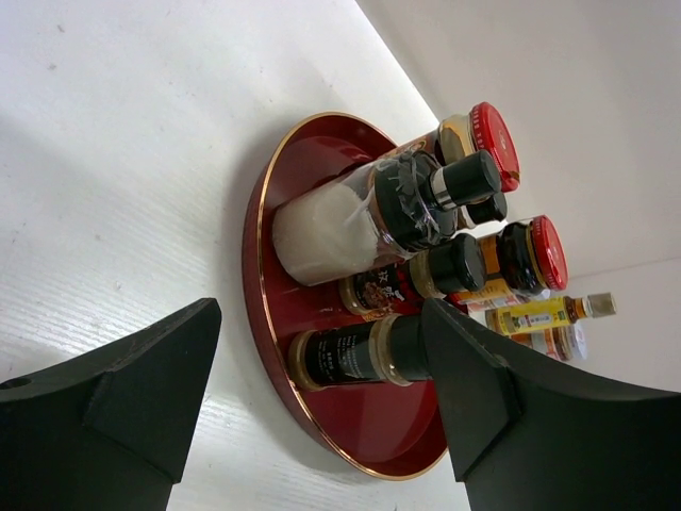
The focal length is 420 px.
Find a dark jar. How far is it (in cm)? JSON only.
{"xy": [384, 350], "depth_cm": 22.1}
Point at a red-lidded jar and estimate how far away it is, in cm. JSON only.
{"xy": [462, 135], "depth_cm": 27.8}
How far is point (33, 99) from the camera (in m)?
0.191
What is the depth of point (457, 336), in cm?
11.1
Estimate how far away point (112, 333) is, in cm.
19.3
